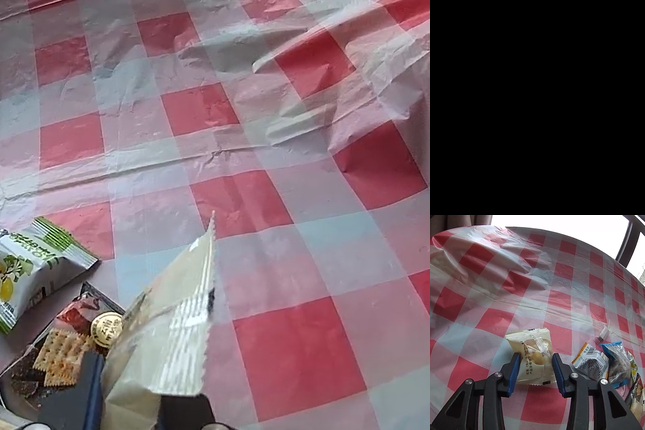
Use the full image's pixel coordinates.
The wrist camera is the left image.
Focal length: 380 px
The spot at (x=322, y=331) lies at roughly 182 millimeters from the camera.
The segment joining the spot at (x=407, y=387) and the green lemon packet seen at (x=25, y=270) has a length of 210 millimeters.
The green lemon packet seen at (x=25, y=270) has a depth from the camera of 180 millimeters.
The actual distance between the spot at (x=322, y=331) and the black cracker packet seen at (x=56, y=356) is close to 133 millimeters.
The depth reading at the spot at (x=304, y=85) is 303 millimeters.
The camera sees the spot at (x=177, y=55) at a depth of 351 millimeters.
